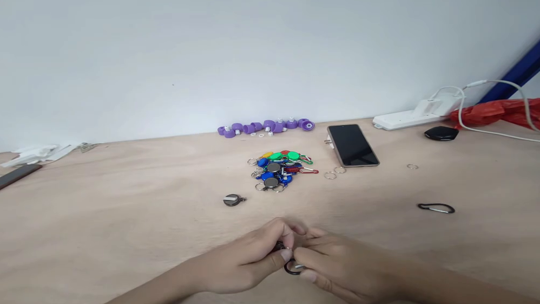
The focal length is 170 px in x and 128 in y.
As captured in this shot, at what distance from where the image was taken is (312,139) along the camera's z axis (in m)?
0.512

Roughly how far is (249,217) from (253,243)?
0.365 ft

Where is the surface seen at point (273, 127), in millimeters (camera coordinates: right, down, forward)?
(11, -100, 548)

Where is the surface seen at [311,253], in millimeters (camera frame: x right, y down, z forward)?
(46, 150, 176)

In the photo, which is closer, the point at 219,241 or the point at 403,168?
the point at 219,241

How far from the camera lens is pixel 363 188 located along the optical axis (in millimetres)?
331

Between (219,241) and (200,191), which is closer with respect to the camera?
(219,241)

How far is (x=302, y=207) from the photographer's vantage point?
0.983ft

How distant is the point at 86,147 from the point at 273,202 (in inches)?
31.54

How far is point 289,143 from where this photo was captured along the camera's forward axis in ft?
1.647

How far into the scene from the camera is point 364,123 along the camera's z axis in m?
0.588

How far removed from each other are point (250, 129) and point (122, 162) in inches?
16.65

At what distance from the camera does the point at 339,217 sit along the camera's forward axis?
27.9 cm

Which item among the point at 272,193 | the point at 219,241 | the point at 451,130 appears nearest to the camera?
the point at 219,241

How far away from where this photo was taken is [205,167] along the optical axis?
42.6 cm

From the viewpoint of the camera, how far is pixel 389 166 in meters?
0.380

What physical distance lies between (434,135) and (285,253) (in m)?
0.525

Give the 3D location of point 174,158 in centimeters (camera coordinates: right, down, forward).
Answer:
(-28.4, 2.6, 47.6)

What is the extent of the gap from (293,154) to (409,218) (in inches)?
10.17

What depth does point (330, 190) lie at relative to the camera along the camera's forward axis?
0.333 metres

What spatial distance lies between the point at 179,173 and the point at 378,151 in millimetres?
499

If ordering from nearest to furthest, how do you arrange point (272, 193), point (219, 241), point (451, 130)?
point (219, 241), point (272, 193), point (451, 130)

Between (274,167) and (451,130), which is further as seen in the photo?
(451,130)
